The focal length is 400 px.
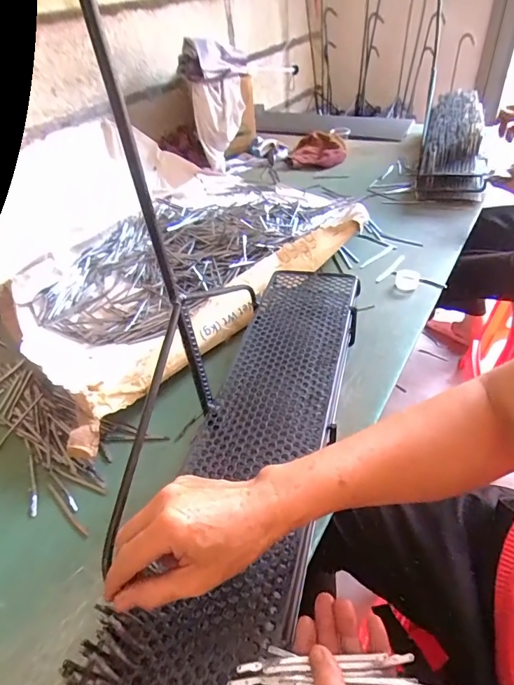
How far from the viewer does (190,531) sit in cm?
26.2

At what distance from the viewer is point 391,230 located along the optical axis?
92.7 centimetres

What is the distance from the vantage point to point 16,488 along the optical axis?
0.527 m

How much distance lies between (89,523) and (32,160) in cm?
104.5

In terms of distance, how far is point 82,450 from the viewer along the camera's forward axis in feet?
1.708

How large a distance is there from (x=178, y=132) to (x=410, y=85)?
4.617 feet

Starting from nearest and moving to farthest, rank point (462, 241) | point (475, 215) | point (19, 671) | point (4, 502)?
1. point (19, 671)
2. point (4, 502)
3. point (462, 241)
4. point (475, 215)

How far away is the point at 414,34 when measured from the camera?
67.92 inches

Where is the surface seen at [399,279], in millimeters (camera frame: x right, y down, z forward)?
(277, -123, 785)

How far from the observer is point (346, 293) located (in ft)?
2.204

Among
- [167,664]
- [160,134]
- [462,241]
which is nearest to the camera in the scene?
[167,664]

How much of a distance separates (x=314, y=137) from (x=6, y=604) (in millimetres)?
1438

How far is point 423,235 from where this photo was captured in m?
0.909

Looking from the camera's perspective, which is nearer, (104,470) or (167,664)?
(167,664)

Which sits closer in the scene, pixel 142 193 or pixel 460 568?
pixel 142 193

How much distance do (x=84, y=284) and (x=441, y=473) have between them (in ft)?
2.649

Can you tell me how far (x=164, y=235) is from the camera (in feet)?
3.317

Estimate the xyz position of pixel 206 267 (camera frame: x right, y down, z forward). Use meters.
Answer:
(-0.105, -0.156, 0.845)

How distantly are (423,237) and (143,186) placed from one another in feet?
2.469

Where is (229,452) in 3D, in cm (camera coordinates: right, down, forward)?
(-3.7, 14.8, 54.4)

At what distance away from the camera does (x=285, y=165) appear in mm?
1343

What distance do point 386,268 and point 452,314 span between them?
810 mm

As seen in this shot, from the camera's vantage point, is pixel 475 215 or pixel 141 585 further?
pixel 475 215
